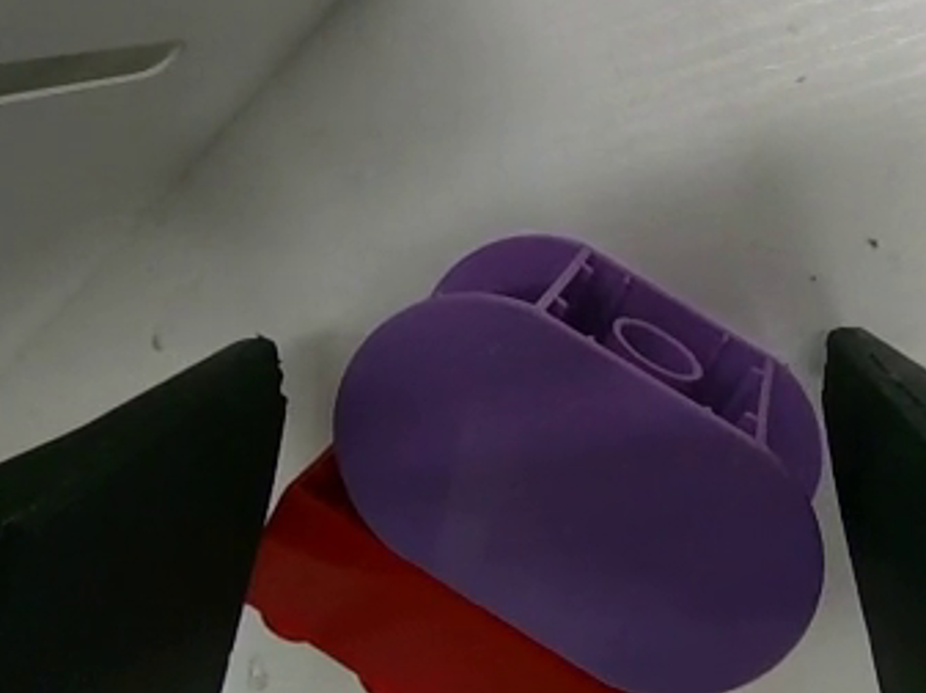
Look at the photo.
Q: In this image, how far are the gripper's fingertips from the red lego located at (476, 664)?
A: ~0.040 m
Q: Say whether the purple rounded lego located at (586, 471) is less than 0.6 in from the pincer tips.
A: no
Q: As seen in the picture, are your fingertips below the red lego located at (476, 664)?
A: no
